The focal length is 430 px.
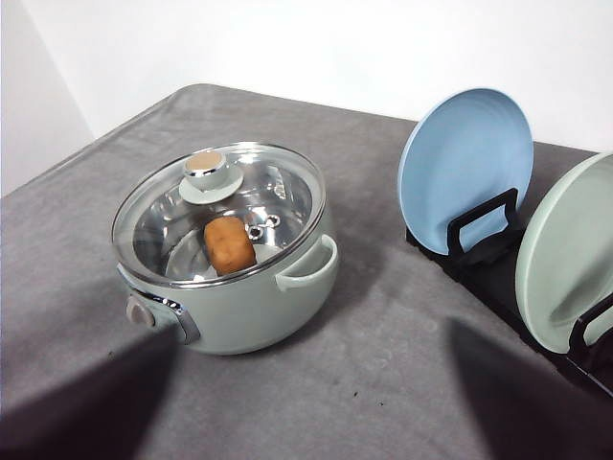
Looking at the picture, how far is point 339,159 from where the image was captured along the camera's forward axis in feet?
2.486

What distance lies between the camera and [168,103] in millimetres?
1025

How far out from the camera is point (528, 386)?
0.088 meters

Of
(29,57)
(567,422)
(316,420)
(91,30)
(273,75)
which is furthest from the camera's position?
(29,57)

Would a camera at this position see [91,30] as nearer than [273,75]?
No

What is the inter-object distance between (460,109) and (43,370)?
57.9cm

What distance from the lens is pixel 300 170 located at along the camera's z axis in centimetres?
52.6

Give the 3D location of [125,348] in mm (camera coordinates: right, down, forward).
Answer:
(-229, 145, 527)

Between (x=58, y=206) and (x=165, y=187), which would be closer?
(x=165, y=187)

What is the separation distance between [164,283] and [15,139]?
127.1 cm

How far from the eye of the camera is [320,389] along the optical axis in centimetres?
45.1

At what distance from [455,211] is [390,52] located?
370 mm

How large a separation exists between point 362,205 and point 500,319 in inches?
10.17

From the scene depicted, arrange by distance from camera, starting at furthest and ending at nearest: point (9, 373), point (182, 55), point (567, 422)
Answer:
point (182, 55)
point (9, 373)
point (567, 422)

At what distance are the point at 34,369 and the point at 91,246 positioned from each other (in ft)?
0.688

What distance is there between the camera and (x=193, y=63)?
1.068m

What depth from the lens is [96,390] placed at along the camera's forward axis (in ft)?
0.278

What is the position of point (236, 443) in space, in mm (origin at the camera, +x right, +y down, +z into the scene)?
(-76, 208, 423)

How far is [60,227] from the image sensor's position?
724mm

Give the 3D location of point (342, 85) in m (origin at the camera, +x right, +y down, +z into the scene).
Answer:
(0.055, -0.287, 0.870)

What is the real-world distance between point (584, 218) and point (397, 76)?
1.556 feet

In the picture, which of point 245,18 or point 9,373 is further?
point 245,18

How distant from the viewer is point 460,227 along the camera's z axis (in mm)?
511
